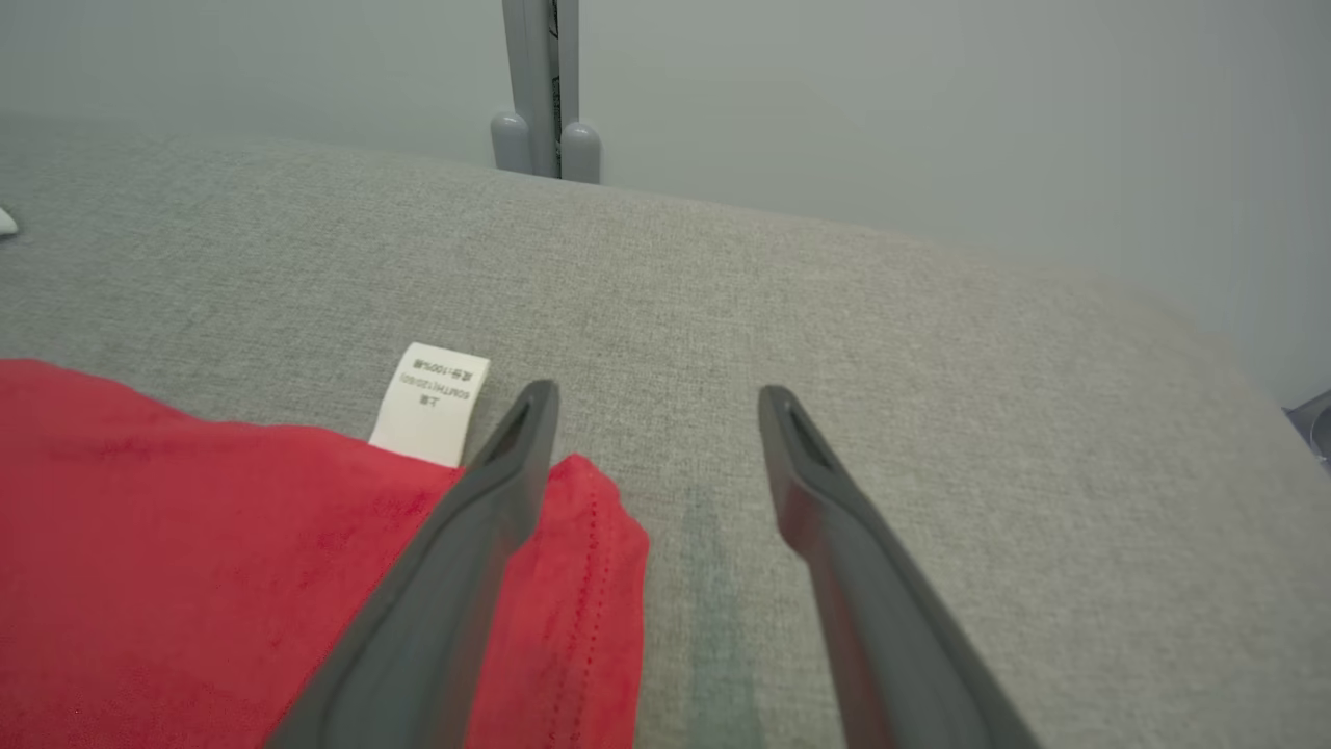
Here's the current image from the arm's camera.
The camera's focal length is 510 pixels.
[request] Am I right that the label @ (431, 404) is wider than 1 cm? Return a boolean.
[reply] True
[request] What's the length of the vector from the label @ (431, 404) to the grey post @ (540, 95)? Reply in plain English.
[reply] I'd say 43.6 cm.
[request] So which is further, the label @ (431, 404) or the grey post @ (540, 95)? Reply in plain English.
[reply] The grey post is the farther one.
